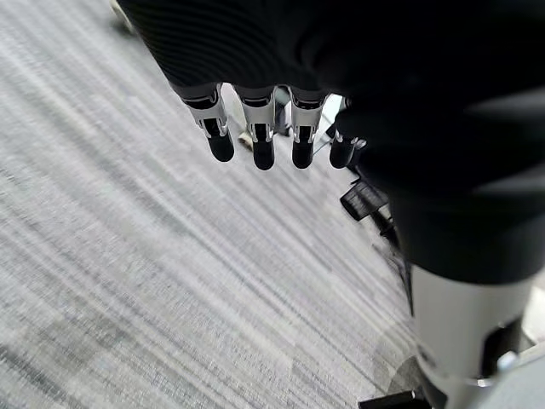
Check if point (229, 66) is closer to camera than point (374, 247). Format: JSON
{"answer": true}
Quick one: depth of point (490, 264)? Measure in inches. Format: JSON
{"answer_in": 2.5}
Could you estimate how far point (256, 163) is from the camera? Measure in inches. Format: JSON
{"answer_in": 7.9}
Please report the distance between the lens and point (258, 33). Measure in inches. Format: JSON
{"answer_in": 2.5}
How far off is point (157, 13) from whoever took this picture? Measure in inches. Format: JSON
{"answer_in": 2.6}
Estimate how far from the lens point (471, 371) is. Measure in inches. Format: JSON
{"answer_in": 3.2}
